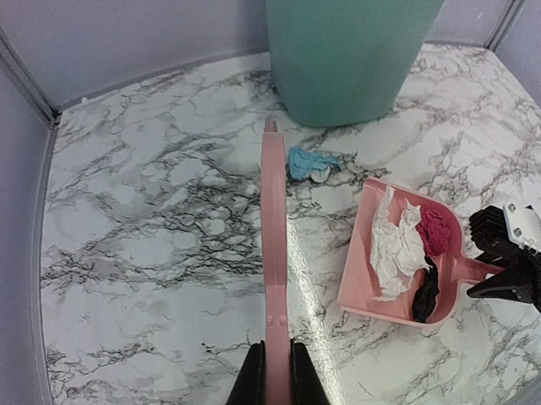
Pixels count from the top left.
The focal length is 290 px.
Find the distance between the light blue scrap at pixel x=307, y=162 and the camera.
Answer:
Roughly 14.1 inches.
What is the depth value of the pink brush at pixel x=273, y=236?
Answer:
About 4.2 inches from the camera.
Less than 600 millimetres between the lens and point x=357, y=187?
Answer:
yes
